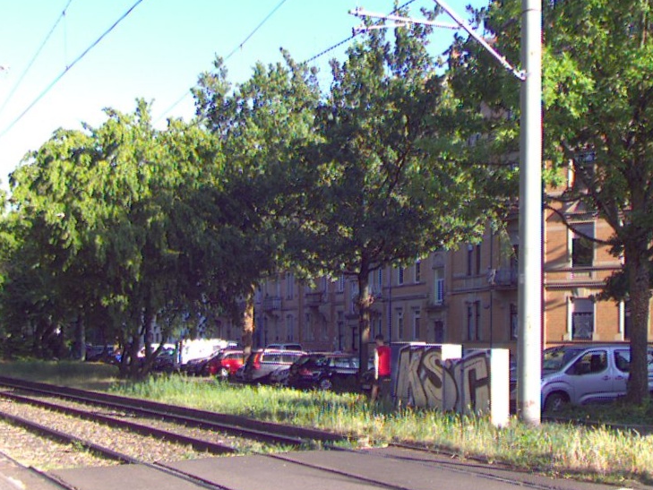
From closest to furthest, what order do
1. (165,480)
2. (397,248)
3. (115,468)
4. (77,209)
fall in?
(165,480)
(115,468)
(77,209)
(397,248)

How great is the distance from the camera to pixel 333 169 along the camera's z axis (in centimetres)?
3034

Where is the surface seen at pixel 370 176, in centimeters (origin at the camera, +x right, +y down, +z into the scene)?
(149, -230, 3189)

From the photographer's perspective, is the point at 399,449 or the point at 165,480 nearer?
the point at 165,480

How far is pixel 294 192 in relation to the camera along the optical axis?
31067mm

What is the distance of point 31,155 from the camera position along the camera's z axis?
3012cm

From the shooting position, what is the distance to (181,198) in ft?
101

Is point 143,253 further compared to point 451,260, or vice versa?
point 451,260

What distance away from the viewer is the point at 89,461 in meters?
11.7

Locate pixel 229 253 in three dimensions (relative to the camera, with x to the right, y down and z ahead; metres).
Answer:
(-3.31, 0.26, 30.24)

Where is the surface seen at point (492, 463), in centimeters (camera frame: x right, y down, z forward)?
(202, 258, 1092)

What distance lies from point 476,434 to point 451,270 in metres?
42.6

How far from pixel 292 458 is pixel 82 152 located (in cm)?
2129

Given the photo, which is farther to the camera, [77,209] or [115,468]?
[77,209]

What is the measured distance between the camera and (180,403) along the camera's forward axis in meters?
20.1

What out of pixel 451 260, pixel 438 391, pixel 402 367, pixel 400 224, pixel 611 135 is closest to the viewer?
pixel 438 391

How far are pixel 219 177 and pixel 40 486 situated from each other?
74.3ft

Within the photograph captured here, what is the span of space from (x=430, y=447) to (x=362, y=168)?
16.4 m

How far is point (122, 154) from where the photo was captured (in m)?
29.6

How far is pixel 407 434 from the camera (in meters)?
13.1

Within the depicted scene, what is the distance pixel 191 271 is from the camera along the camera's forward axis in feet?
99.8

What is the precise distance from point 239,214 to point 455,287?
24862mm

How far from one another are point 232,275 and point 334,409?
19.0 meters
